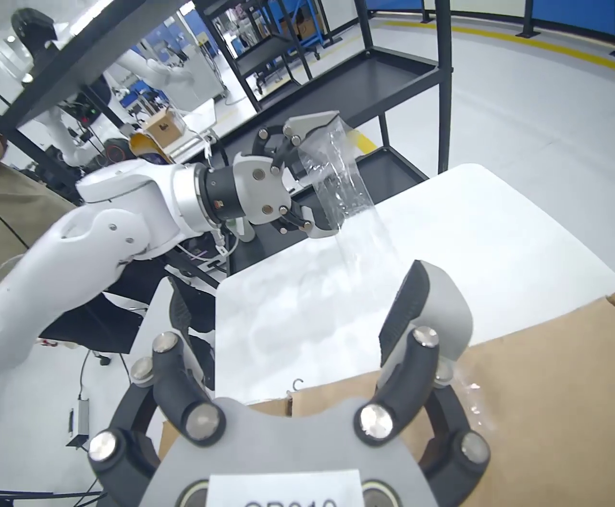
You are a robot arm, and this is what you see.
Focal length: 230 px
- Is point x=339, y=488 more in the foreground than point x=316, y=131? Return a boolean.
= True
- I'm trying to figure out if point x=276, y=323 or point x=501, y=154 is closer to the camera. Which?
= point x=276, y=323
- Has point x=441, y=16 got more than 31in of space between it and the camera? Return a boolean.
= False
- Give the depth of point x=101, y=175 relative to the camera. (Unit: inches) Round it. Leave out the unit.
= 9
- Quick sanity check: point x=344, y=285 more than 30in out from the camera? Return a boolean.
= False
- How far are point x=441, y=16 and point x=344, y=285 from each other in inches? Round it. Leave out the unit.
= 20
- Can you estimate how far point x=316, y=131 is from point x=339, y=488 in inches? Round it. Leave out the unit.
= 10
